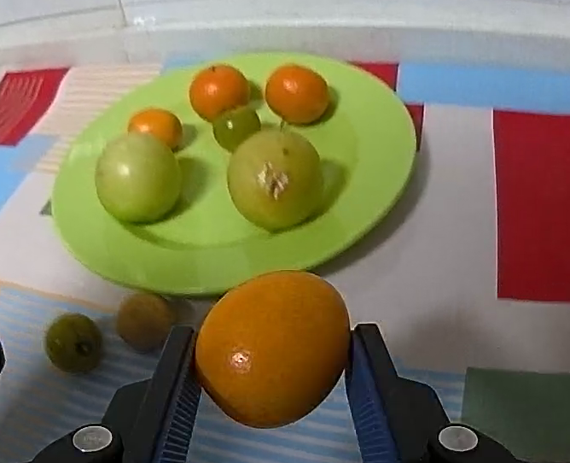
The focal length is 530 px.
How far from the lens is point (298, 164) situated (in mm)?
246

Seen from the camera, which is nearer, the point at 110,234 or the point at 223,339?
the point at 223,339

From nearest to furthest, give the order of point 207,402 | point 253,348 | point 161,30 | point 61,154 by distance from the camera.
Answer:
point 253,348, point 207,402, point 61,154, point 161,30

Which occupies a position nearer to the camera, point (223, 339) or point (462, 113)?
point (223, 339)

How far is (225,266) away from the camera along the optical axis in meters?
0.251

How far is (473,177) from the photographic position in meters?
0.290

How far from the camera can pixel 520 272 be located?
23.9 cm

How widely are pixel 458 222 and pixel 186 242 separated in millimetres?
145

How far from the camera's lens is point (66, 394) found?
22.5 cm

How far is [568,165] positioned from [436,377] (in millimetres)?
162

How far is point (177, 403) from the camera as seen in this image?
9.5 cm

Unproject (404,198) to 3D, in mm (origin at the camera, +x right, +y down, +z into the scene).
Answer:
(66, -18, 286)

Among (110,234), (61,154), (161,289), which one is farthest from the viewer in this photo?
(61,154)

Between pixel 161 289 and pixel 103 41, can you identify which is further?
pixel 103 41

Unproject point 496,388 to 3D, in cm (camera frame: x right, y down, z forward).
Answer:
(8.8, 6.6, 20.1)

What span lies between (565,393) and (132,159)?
239mm

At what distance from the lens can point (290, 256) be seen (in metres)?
0.249

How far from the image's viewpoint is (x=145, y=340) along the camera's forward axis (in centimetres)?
22.9

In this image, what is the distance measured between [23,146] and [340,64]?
10.17 inches

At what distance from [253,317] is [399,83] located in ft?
0.915

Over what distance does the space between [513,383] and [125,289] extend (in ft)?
0.639

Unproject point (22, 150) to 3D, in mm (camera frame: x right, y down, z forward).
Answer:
(-211, -62, 381)

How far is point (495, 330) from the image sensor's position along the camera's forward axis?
0.221m
